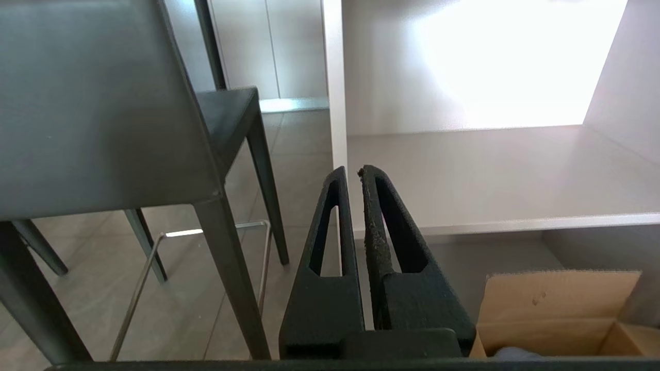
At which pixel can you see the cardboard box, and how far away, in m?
(x=562, y=309), 0.555 m
